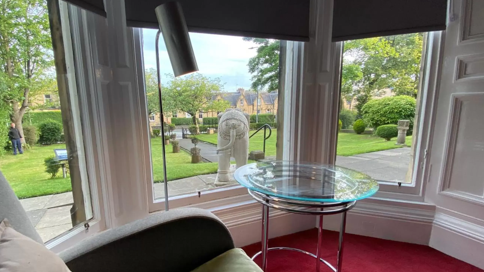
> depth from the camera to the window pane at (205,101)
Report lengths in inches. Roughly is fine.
89 inches.
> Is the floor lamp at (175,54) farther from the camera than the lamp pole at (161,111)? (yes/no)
no
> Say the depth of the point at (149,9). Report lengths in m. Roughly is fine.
Depth: 1.77 metres.
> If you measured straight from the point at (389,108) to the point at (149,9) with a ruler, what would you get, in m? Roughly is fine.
roughly 1.95 metres
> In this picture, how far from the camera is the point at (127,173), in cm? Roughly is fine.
Close to 192 centimetres.
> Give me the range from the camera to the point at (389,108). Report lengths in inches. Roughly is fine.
Depth: 95 inches.
